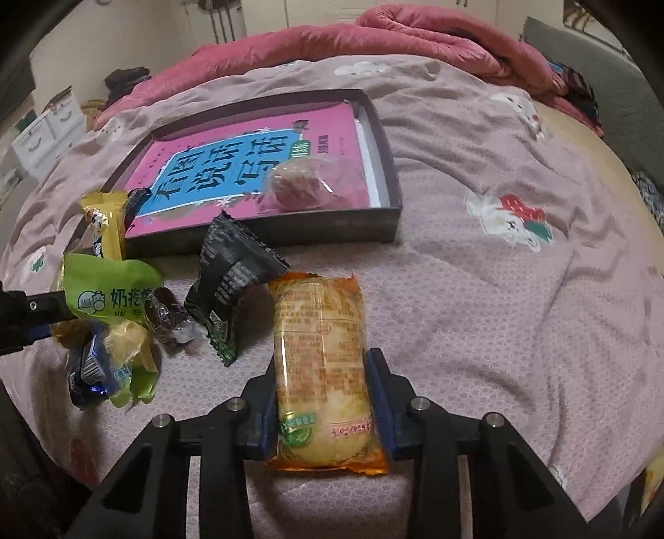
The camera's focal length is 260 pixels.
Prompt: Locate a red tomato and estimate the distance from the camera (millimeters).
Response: The camera can't see the red tomato from here.

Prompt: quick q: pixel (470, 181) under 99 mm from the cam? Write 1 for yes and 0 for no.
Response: 0

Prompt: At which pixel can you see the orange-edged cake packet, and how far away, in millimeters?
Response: (319, 324), 103 mm

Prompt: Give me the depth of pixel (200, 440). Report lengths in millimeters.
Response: 63 mm

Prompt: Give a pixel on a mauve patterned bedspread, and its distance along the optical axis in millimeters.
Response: (498, 290), 124 mm

